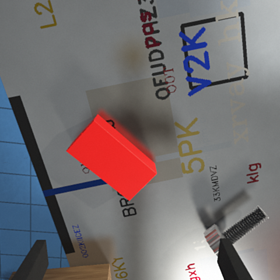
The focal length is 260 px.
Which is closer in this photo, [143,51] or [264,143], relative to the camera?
[143,51]

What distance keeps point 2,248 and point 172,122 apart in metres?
0.228

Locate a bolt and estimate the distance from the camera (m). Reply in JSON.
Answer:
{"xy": [235, 230], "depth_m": 0.259}

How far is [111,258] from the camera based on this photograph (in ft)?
0.960

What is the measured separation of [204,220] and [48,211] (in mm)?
167

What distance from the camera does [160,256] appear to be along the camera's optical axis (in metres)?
0.294

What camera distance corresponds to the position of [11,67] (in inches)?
9.02

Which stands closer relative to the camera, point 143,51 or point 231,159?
point 143,51

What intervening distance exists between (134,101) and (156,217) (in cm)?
12.8

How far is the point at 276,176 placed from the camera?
26.7 cm

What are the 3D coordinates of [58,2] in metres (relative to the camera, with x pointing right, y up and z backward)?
(-0.067, 0.113, -0.214)

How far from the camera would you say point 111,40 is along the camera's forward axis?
0.734 ft

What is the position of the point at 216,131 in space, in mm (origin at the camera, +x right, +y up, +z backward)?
(76, 9, -250)

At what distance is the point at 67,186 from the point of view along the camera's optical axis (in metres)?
0.265

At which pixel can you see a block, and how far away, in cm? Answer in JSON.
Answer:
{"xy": [112, 158], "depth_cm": 23.0}

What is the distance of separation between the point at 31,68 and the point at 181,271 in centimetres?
27.0

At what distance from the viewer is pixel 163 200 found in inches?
10.72

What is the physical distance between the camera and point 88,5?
0.215m
